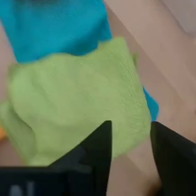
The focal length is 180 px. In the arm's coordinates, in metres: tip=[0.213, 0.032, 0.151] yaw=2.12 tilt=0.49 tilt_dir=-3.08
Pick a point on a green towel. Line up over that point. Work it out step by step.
Green towel: pixel (74, 98)
Spot straight below the gripper: (97, 116)
Offset right in the image ≈ -0.036 m
Offset up in the image ≈ 0.025 m
Image right, in the arm's axes = (cos(yaw), sin(yaw)) = (cos(2.12), sin(2.12)) = (-0.522, 0.853)
Image up, in the arm's axes = (-sin(yaw), cos(yaw)) = (-0.853, -0.522)
Move = offset right * image right + offset up * image up = -0.036 * (-0.522, 0.853) + 0.025 * (-0.853, -0.522) = (-0.003, -0.044) m
Goal = tip + move = (0.213, 0.032) + (-0.003, -0.044) = (0.210, -0.012) m
Length of the move = sqrt((-0.003)^2 + (-0.044)^2) = 0.044 m
Lined up already (within 0.02 m)? 0.044 >= 0.02, so no
